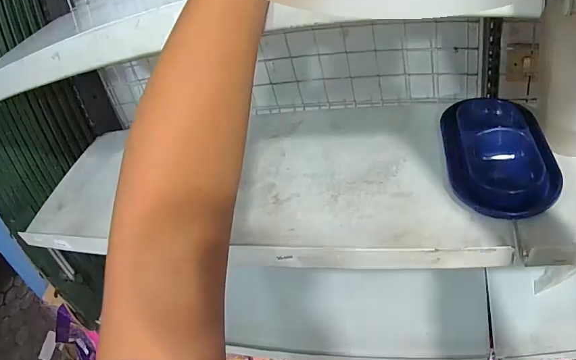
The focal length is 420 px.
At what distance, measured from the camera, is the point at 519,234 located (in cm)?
42.4

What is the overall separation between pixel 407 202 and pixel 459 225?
79 millimetres

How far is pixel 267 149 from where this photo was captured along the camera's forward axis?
0.689 metres

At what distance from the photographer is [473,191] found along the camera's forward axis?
0.476 metres

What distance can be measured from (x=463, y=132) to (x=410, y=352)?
380 millimetres

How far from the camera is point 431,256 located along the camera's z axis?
0.431m

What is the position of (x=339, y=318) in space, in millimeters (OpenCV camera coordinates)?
(84, 247, 713)

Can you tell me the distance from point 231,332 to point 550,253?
63.9cm

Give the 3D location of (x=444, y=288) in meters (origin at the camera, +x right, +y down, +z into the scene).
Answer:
(0.280, 0.201, 0.706)

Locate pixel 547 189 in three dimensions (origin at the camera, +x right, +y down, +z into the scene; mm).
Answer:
(313, 12, 435)

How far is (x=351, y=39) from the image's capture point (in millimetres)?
709

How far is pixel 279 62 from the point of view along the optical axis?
31.03 inches

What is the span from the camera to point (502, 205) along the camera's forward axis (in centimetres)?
44.8

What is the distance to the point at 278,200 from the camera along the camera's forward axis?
1.893 ft

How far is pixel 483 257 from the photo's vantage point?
40.6 centimetres
